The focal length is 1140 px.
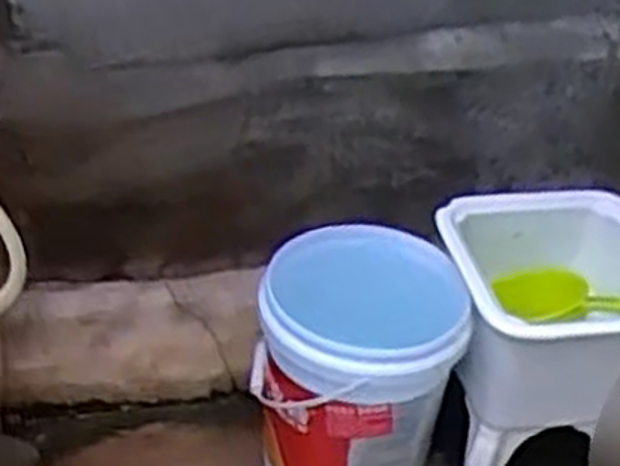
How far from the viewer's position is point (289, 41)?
216.4 centimetres

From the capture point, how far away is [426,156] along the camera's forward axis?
2.23m

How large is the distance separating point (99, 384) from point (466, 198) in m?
0.74

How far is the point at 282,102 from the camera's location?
81.37 inches

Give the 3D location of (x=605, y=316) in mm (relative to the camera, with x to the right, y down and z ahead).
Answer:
(456, 129, 1745)

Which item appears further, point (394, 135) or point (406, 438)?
point (394, 135)

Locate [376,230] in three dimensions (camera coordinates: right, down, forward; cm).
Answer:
(11.4, -0.5, 194.5)

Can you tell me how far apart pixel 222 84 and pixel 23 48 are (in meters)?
0.36

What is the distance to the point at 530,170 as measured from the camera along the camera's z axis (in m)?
2.24

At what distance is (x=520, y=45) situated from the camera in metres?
2.08

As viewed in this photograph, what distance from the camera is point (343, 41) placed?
211.5cm

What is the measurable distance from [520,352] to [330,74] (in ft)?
2.23

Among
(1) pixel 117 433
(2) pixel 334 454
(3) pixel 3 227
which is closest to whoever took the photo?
(3) pixel 3 227

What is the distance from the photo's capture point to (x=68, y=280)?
2095 mm

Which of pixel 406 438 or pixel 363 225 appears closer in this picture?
pixel 406 438

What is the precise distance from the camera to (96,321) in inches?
82.17

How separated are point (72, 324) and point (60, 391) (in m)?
0.12

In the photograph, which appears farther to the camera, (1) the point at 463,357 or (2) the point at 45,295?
(2) the point at 45,295

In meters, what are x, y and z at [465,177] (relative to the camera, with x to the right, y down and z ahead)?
(0.309, -0.110, 2.273)

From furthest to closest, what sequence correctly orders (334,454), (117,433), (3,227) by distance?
(117,433)
(334,454)
(3,227)

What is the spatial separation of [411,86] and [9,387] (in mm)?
906

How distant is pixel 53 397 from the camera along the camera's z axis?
2031 mm

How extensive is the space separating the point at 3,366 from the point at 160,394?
285 millimetres
